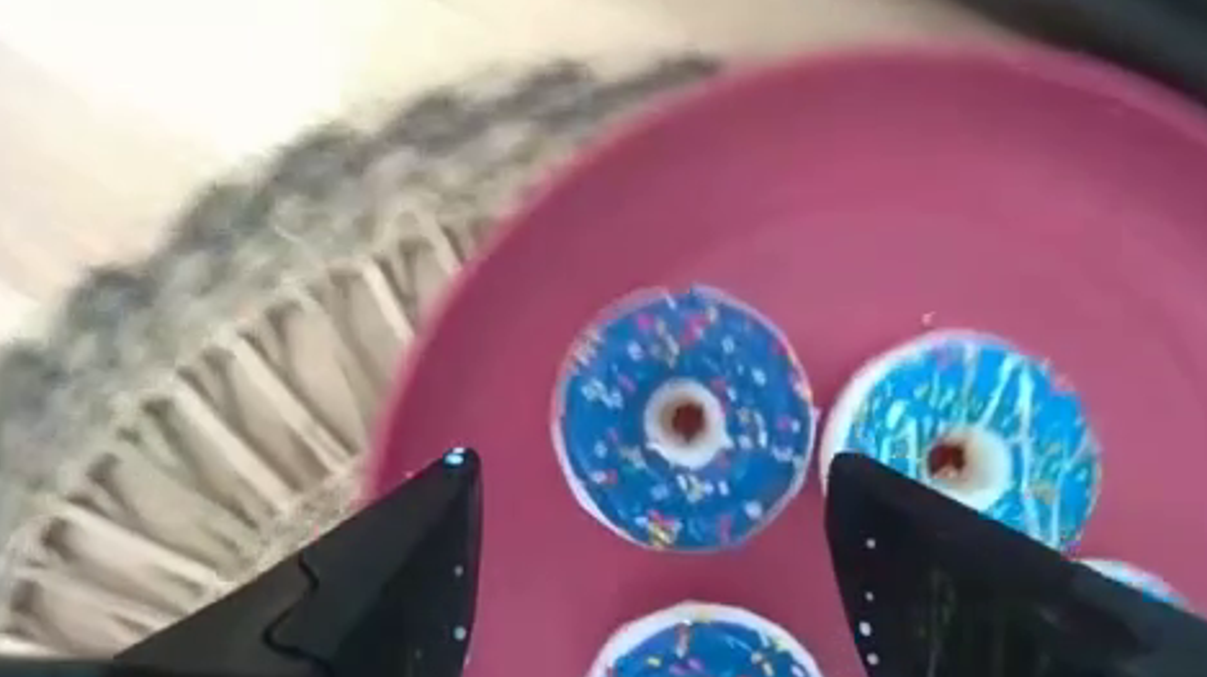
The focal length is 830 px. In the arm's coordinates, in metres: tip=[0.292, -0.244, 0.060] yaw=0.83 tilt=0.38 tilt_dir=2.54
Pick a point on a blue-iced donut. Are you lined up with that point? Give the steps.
Blue-iced donut: at (680, 402)
Where the gripper would land: (653, 466)
Error right in the image ~ 0.005 m
Error up in the image ~ 0.011 m
Image right, in the arm's axes = (cos(yaw), sin(yaw)) = (cos(0.83), sin(0.83)) = (0.675, 0.738)
Image up, in the arm's axes = (-sin(yaw), cos(yaw)) = (-0.738, 0.675)
Move = error right * image right + error up * image up = 0.005 * (0.675, 0.738) + 0.011 * (-0.738, 0.675) = (-0.005, 0.011) m
New position = tip + move = (0.292, -0.244) + (-0.005, 0.011) = (0.287, -0.233) m
Distance to move = sqrt((-0.005)**2 + 0.011**2) = 0.012 m
Lined up (within 0.02 m)? 0.012 < 0.02, so yes
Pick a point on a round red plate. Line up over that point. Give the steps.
Round red plate: at (1002, 194)
Where the gripper would land: (653, 466)
Error right in the image ~ 0.065 m
Error up in the image ~ 0.050 m
Image right, in the arm's axes = (cos(yaw), sin(yaw)) = (cos(0.83), sin(0.83)) = (0.675, 0.738)
Image up, in the arm's axes = (-sin(yaw), cos(yaw)) = (-0.738, 0.675)
Move = error right * image right + error up * image up = 0.065 * (0.675, 0.738) + 0.050 * (-0.738, 0.675) = (0.007, 0.082) m
New position = tip + move = (0.292, -0.244) + (0.007, 0.082) = (0.299, -0.162) m
Distance to move = sqrt(0.007**2 + 0.082**2) = 0.082 m
Lined up before moving (within 0.02 m)? 0.082 >= 0.02, so no
